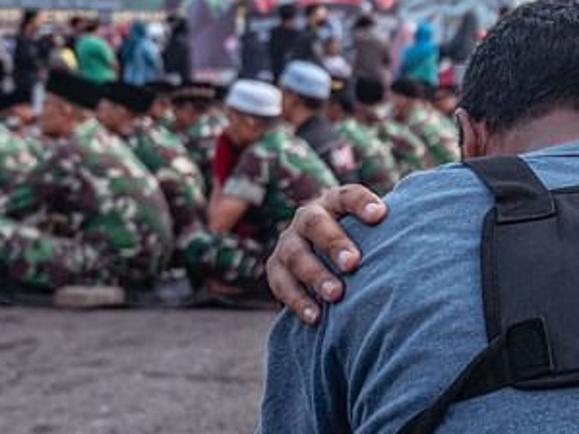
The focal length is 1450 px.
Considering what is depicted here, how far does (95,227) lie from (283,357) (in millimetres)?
6268

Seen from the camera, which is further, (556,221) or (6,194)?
(6,194)

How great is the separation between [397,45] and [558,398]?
17.7m

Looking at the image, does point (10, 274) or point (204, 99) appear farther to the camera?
point (204, 99)

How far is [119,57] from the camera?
18.9 m

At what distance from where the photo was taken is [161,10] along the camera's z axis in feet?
66.3

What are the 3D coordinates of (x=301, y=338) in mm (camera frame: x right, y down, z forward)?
(13, 122, 1483)

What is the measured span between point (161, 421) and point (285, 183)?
8.18 ft

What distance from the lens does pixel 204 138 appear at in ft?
32.6

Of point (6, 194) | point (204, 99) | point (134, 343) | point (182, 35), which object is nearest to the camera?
point (134, 343)

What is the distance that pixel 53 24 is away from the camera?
19.6m

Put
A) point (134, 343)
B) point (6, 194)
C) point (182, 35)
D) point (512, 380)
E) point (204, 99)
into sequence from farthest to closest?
point (182, 35) > point (204, 99) > point (6, 194) > point (134, 343) > point (512, 380)

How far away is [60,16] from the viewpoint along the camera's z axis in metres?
20.6

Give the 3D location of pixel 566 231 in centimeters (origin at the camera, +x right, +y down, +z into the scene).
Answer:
(24, 1, 126)

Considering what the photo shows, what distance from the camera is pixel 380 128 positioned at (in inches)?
382

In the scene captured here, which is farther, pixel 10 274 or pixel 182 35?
pixel 182 35

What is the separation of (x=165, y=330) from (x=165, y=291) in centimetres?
107

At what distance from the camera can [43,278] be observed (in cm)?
781

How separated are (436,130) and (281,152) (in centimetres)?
307

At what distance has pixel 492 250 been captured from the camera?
1.28 m

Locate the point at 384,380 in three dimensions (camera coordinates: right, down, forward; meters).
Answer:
(0.09, 0.15, 1.34)

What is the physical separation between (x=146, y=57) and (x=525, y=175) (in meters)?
17.3

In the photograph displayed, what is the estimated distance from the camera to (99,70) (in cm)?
1493
